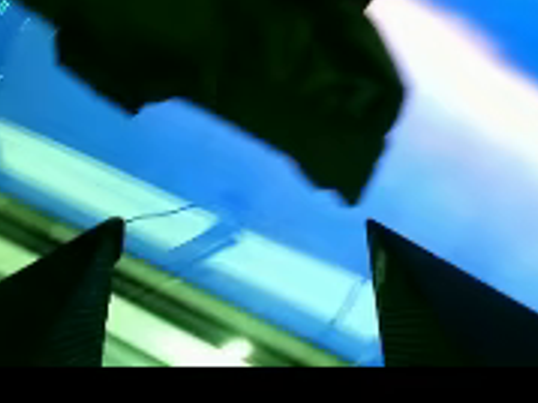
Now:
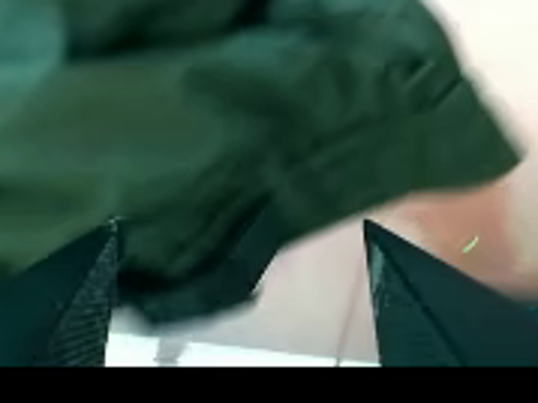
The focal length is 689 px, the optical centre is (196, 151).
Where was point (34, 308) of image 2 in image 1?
on the gripper
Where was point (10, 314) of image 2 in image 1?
on the gripper
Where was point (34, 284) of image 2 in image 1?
on the gripper
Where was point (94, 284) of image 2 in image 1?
on the gripper
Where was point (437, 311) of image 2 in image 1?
on the gripper
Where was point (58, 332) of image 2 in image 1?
on the gripper
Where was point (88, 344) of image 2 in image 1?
on the gripper
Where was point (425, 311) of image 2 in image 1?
on the gripper
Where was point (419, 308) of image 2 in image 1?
on the gripper
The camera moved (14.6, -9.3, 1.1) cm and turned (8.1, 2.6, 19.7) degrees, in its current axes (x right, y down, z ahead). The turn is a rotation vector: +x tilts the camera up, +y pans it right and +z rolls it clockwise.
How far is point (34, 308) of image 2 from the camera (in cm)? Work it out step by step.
Match in image 1: it moves with the camera, so can't triangulate
Depth by eye ≈ 12.1 cm
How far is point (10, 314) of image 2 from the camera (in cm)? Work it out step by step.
Match in image 1: it moves with the camera, so can't triangulate
Depth by eye ≈ 11.7 cm
